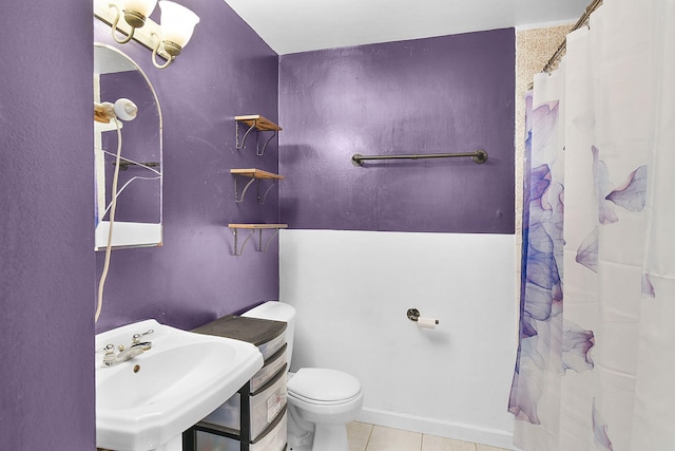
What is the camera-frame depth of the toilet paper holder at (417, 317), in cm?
224.8
